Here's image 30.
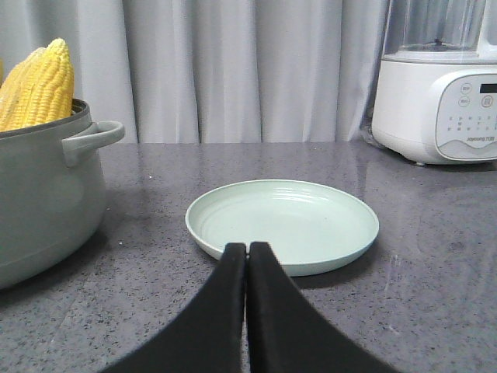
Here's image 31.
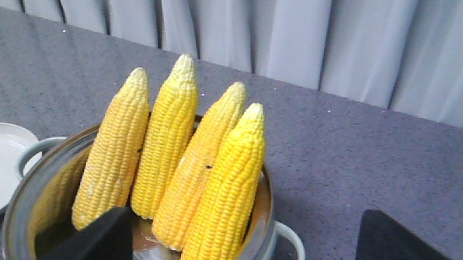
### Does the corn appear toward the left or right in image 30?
left

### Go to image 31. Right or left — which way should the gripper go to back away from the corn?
right

